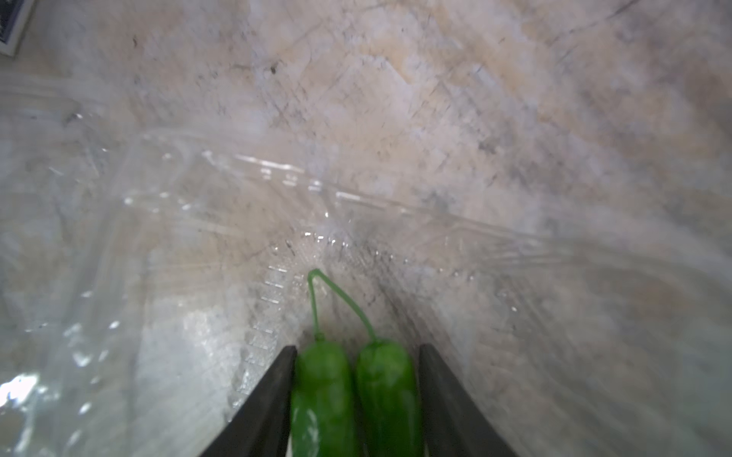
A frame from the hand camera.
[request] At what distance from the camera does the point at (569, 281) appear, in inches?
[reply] 3.9 inches
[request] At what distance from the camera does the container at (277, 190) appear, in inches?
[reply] 4.3 inches
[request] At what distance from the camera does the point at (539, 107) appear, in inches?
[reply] 4.2 inches
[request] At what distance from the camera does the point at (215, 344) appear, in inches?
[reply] 4.0 inches
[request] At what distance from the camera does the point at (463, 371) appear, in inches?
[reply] 3.8 inches
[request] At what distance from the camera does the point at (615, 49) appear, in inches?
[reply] 4.3 inches
